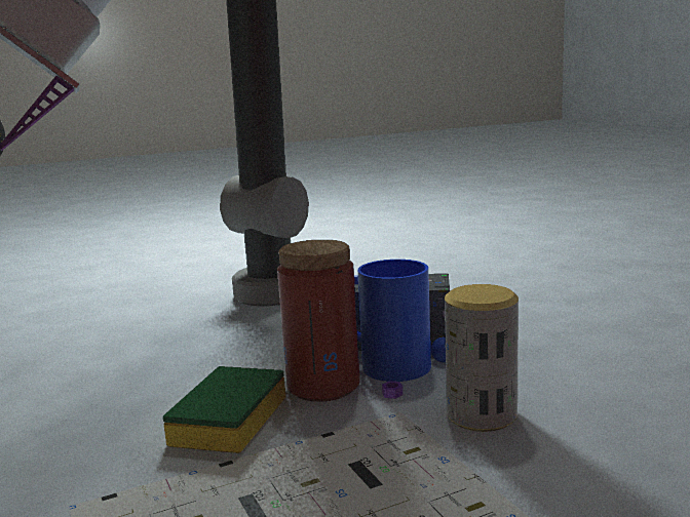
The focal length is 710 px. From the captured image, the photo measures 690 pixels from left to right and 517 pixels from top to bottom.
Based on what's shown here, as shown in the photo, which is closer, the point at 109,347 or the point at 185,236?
the point at 109,347

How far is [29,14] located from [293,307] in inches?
14.36

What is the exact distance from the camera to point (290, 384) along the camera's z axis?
2.392ft

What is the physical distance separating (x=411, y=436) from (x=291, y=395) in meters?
0.152

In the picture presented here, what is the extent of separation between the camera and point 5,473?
626mm

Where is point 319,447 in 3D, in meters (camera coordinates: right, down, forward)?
(-0.022, 0.167, 0.632)

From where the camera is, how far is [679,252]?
117.8 centimetres

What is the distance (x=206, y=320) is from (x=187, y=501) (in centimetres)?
43.4

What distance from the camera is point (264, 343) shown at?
2.911ft

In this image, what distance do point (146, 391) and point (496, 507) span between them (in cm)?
40.7

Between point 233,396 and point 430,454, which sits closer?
point 430,454

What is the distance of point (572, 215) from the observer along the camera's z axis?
150.3 cm

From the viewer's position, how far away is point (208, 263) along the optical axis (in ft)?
4.210

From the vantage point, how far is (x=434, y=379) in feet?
2.479

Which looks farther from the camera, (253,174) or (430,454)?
(253,174)

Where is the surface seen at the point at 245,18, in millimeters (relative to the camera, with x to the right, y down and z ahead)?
(-131, -318, 954)

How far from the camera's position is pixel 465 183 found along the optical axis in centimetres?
199.5
